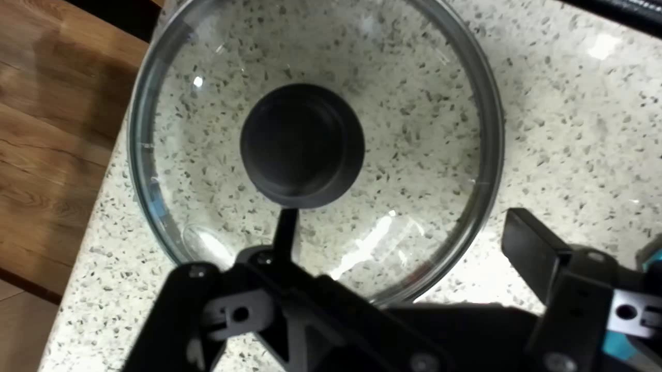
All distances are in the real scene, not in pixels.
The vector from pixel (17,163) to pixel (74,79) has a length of 32 cm.
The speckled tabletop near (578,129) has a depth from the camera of 19 cm.
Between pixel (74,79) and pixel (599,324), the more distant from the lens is pixel (74,79).
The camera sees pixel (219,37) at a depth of 20 cm.
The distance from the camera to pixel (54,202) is 115 cm.
